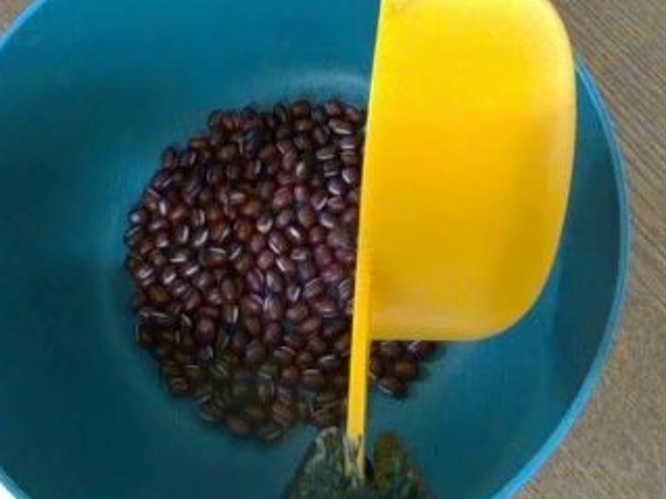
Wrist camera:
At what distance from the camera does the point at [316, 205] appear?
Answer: Roughly 22.0 cm.
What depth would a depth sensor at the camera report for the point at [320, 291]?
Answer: Roughly 21.4 cm.
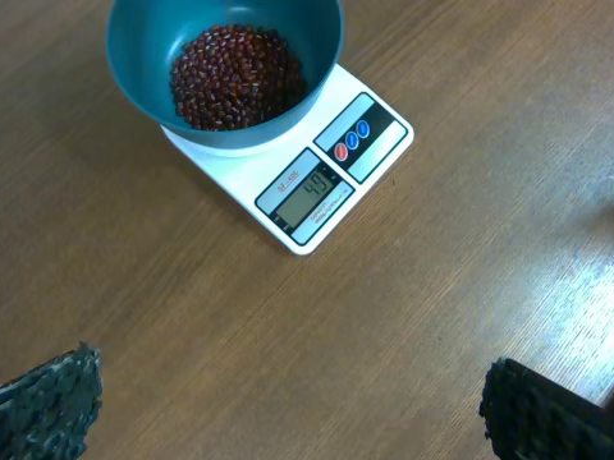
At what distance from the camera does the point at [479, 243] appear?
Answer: Roughly 35.8 cm.
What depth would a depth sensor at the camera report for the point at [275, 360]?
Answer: Roughly 33.2 cm.
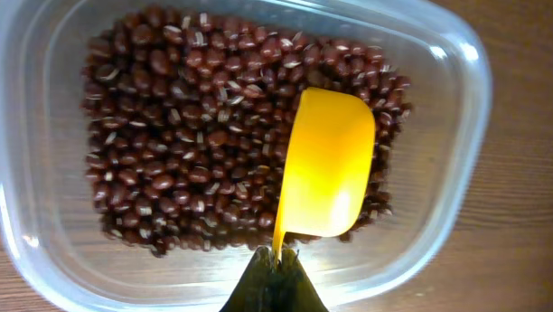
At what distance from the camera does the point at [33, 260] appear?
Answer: Roughly 15.0 cm.
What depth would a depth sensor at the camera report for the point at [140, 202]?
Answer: Roughly 11.2 cm.
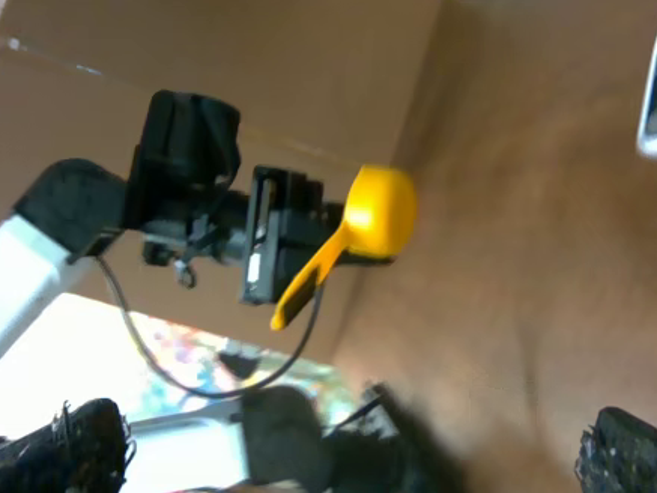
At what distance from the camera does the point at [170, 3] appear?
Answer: Roughly 93.7 cm.
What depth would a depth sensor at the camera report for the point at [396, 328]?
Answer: Roughly 65.1 cm.
